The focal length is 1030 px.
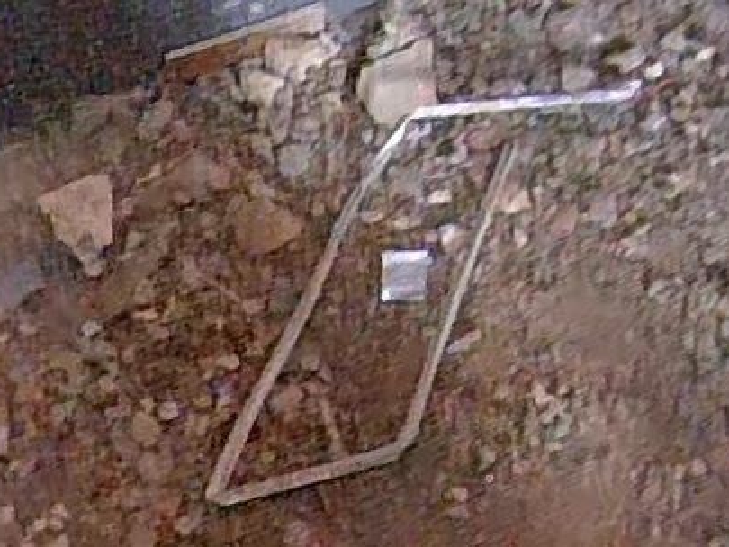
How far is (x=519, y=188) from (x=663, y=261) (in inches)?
5.34

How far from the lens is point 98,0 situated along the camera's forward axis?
89.5 centimetres

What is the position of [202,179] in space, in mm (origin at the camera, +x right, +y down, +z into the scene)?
(-139, -81, 894)

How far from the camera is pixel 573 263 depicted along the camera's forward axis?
84.8 cm

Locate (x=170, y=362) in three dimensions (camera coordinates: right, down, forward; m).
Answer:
(-0.149, 0.068, 0.799)

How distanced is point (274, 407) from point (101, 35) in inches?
14.44

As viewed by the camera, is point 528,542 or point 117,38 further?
point 117,38

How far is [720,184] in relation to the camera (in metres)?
0.871

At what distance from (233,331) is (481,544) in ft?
0.822

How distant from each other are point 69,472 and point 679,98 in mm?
611

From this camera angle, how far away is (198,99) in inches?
36.31

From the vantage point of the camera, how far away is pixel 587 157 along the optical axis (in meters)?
0.900

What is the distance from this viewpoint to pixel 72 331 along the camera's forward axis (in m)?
0.811

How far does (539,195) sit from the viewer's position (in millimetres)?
875

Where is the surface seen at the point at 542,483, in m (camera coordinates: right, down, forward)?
(0.130, 0.153, 0.749)

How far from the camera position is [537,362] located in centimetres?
79.2

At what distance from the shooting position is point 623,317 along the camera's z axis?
0.821m

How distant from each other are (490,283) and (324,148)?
198 millimetres

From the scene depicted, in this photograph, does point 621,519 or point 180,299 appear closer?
point 621,519

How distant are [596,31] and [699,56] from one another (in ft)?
0.328

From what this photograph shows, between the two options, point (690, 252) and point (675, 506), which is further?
point (690, 252)
